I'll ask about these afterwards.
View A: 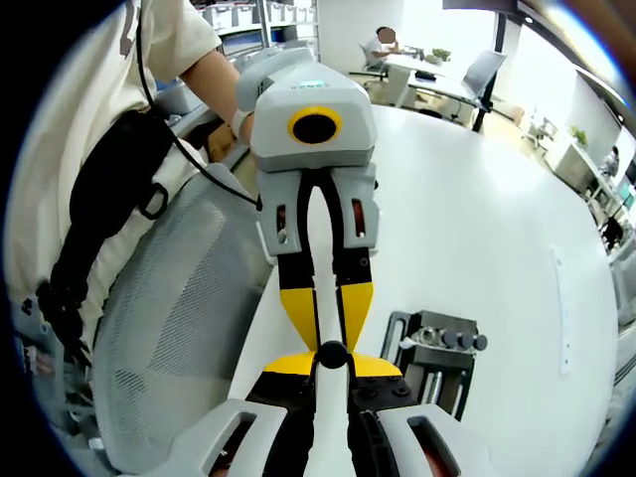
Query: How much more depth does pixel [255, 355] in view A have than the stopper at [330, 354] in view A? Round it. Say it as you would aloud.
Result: Fourteen centimetres
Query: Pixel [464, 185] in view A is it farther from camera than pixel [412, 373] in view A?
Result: Yes
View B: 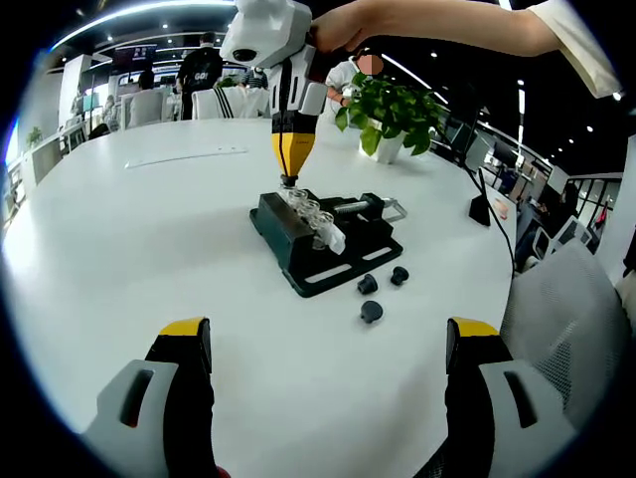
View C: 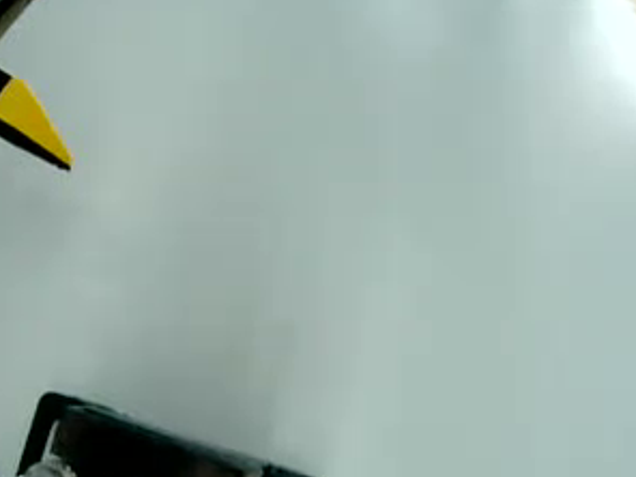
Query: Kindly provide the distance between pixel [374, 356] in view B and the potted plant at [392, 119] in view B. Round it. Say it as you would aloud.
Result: Sixty-two centimetres
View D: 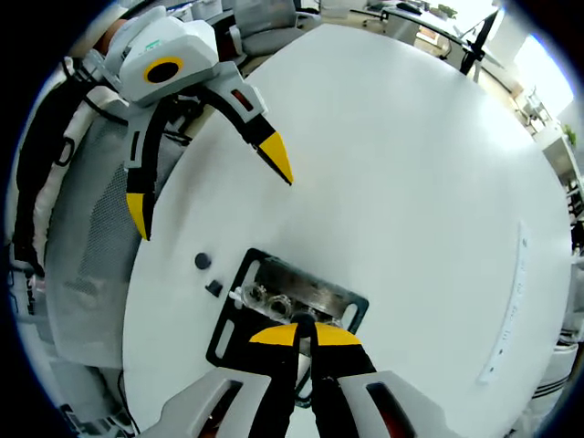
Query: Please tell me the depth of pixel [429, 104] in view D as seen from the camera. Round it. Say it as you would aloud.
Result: Twenty-three centimetres
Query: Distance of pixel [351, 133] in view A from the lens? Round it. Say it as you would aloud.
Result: Eight centimetres
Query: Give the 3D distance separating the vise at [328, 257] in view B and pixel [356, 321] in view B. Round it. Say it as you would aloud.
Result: Seven centimetres
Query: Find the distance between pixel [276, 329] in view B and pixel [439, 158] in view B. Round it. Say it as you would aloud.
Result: One hundred seventy centimetres
